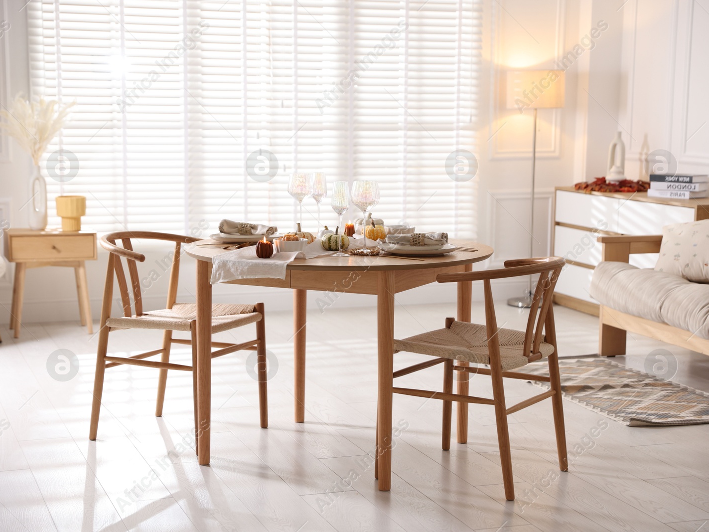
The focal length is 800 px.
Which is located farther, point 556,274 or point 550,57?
point 550,57

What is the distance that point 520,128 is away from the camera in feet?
18.7

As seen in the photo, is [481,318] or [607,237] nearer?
[607,237]

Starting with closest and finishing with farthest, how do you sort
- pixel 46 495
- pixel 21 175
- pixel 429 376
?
pixel 46 495, pixel 429 376, pixel 21 175

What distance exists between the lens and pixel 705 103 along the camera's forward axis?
15.6 feet

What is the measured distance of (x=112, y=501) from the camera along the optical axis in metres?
2.44

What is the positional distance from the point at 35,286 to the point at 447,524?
3.58 m

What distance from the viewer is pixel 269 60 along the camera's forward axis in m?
5.20

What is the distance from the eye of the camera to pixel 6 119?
4.76 metres

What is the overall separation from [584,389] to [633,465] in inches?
34.4

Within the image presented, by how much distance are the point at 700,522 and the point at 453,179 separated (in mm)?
3604

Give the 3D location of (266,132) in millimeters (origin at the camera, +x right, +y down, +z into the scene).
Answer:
(-576, -875, 5283)

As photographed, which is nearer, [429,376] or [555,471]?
[555,471]

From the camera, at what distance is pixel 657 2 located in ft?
16.9

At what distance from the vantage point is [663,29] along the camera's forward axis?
16.7ft

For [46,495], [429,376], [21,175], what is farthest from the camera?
[21,175]

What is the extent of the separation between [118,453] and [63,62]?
294cm

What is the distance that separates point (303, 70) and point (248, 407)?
2.68m

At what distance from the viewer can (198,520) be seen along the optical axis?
231 centimetres

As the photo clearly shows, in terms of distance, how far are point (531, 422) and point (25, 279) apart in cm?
333

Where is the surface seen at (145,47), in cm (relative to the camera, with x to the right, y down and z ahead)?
(-130, -136, 500)

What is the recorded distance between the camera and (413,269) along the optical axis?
253cm

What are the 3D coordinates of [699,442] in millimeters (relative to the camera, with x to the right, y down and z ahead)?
(1281, 654, 2964)
